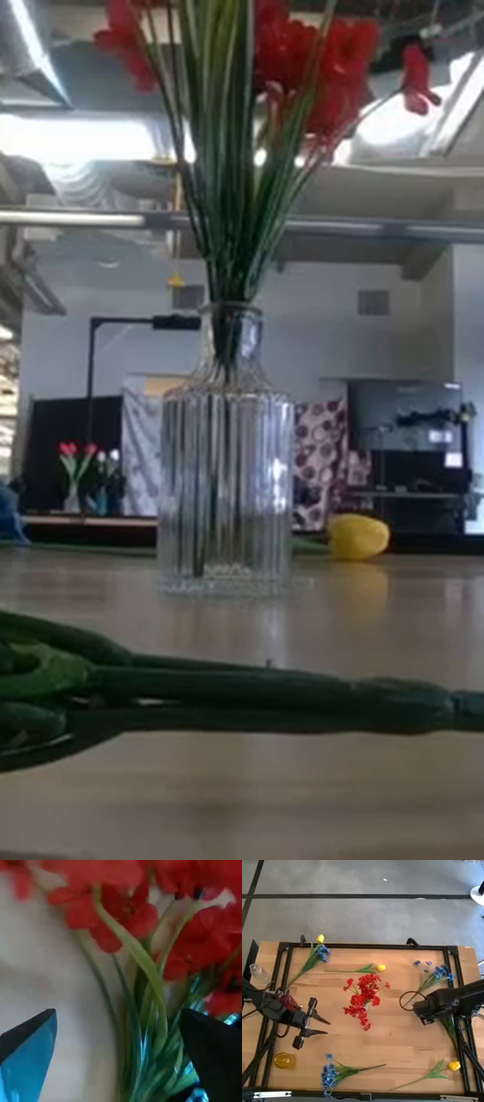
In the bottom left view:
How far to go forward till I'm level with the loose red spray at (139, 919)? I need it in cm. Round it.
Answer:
About 1 centimetre.
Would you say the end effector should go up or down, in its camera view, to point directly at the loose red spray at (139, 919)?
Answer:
Looks like up.
